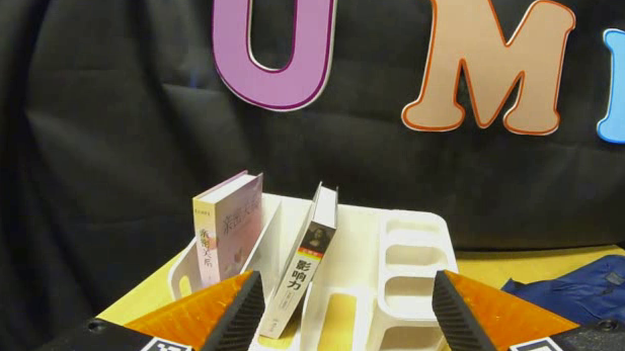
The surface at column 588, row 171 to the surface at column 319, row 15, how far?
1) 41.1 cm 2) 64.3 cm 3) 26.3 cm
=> 2)
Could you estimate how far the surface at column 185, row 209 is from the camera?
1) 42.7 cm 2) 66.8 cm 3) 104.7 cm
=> 2)
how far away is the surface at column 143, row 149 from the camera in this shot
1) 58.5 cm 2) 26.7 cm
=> 1)
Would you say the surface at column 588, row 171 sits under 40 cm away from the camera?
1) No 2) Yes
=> 1)
